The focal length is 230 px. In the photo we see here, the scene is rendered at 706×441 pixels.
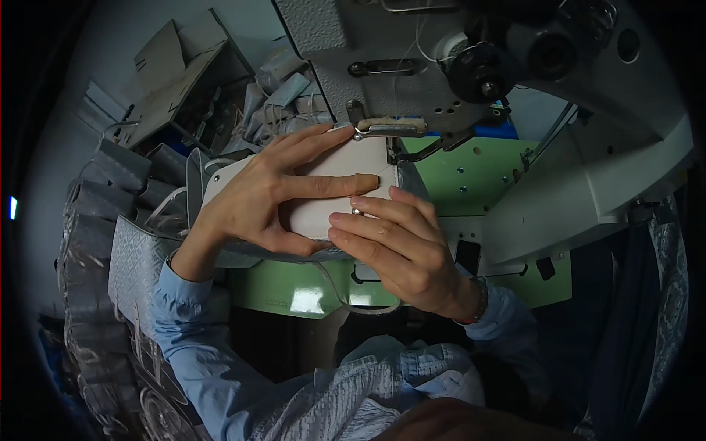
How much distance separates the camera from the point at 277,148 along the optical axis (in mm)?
201

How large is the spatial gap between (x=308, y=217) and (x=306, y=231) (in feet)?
0.044

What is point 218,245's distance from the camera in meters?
0.203

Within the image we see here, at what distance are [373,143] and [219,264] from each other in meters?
0.513

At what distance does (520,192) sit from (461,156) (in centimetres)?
35.9

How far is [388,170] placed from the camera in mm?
196

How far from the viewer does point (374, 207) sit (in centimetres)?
17.8

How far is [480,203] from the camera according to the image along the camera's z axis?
0.627 m

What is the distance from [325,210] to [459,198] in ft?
1.804

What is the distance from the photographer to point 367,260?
169 mm

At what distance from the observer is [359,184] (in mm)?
188

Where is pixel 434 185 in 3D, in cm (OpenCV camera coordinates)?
(23.1, -10.6, 66.2)

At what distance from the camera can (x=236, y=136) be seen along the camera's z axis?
1.826m

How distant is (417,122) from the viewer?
0.363ft

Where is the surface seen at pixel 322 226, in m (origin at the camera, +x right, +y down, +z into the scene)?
(-0.034, 0.007, 0.211)

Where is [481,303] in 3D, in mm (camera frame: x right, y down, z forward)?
(144, 98, 224)
